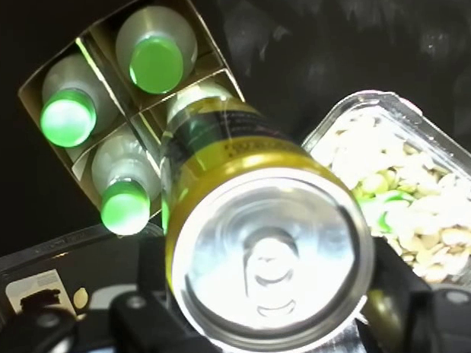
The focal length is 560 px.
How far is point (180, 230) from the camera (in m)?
0.15
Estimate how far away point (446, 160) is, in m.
0.39
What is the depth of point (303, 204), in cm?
15.1
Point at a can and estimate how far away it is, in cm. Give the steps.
Pixel: (268, 243)
Opposite edges: (167, 231), (363, 220)
Size in pixels = sqrt((363 - 167)^2 + (231 - 220)^2) = 196 px
Real size: about 5.3 cm
Depth = focal length * real size / size in pixels = 560 * 5.3 / 196 = 15.1 cm
